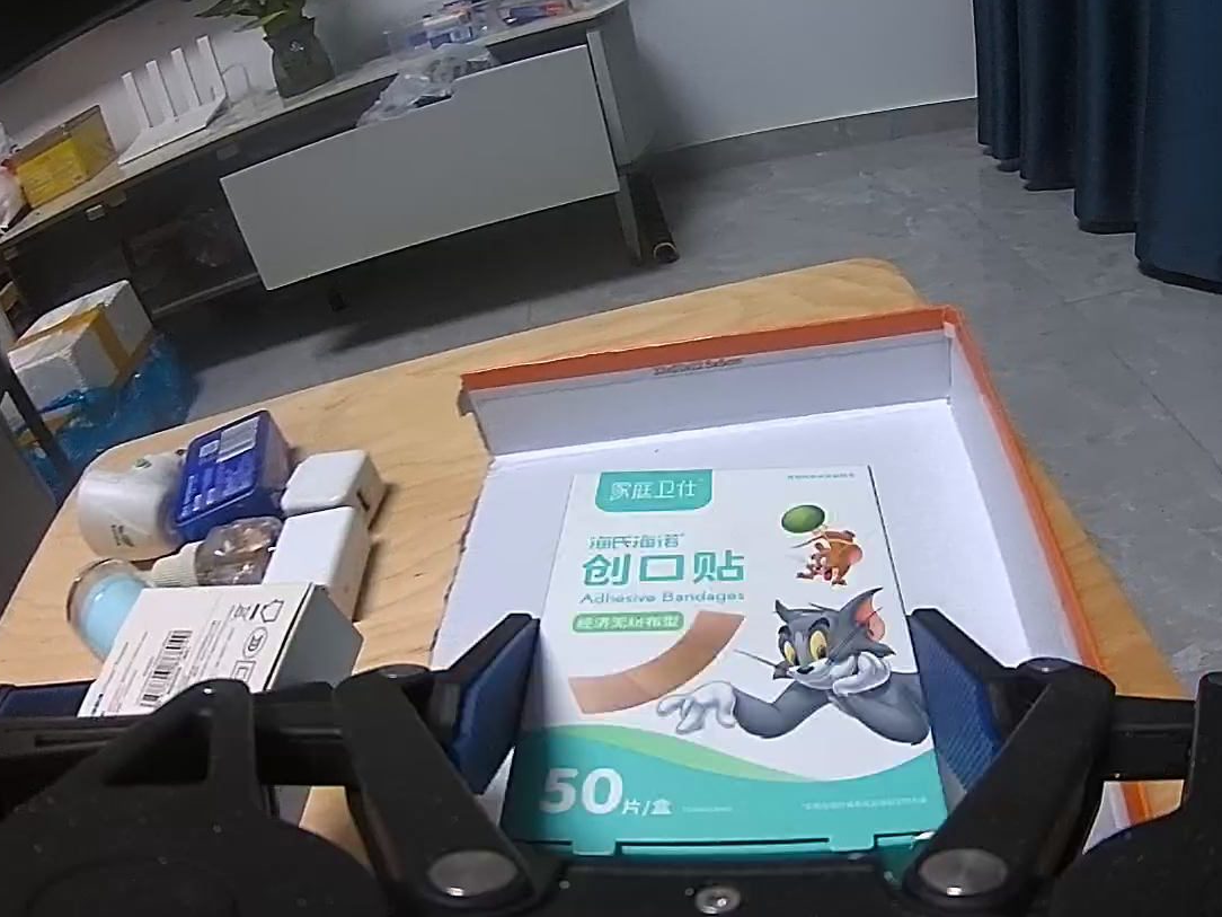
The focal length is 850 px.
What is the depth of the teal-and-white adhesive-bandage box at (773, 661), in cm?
13.4
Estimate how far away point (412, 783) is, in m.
0.07
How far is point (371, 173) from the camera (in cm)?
111.1
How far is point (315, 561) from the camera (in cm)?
32.5
